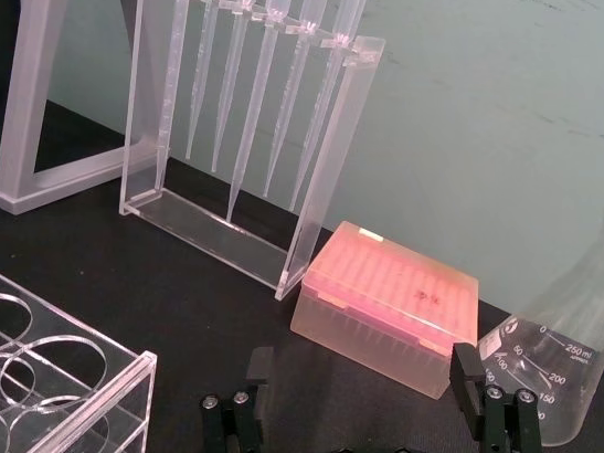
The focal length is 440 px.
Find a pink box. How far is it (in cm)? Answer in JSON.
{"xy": [379, 303], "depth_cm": 27.8}
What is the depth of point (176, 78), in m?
0.313
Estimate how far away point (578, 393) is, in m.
0.263
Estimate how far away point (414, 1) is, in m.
0.595
